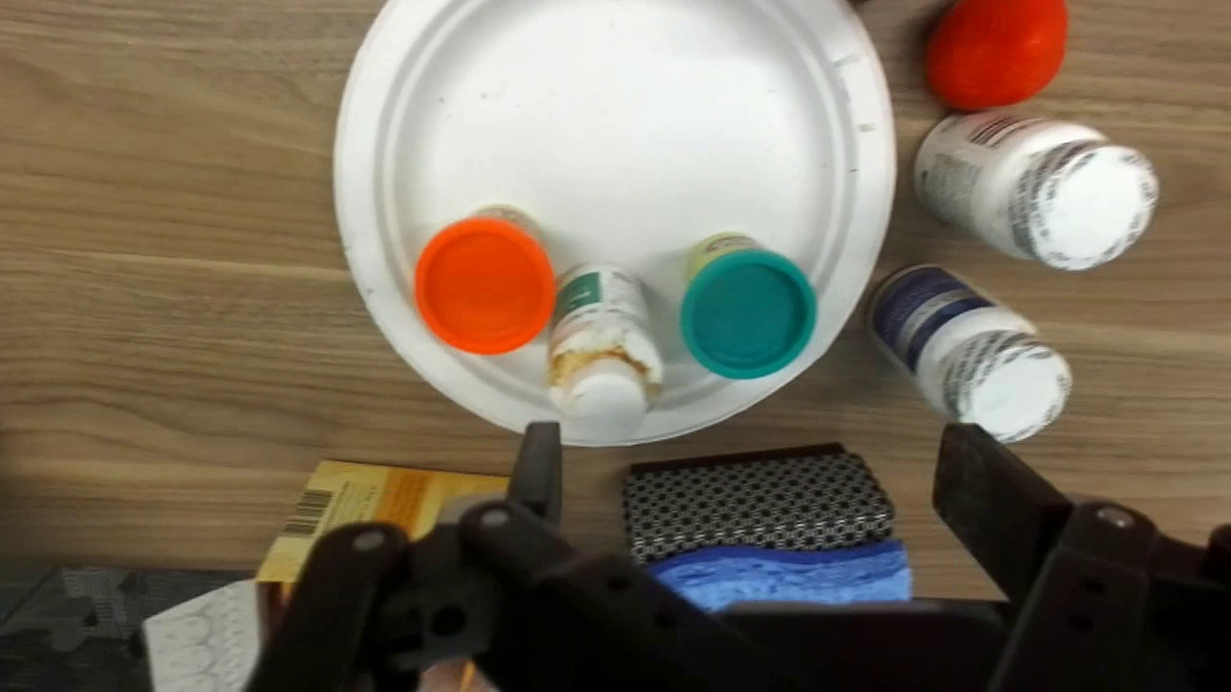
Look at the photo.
<question>How wide does the hand have to open to take the small bottle at pixel [605, 332] in centimeters? Roughly is fine. Spell it out.</question>
<answer>Four centimetres</answer>
<question>Of the two, the red ball at pixel [1000, 51] and the plate at pixel [625, 115], which one is farther back?</question>
<answer>The plate</answer>
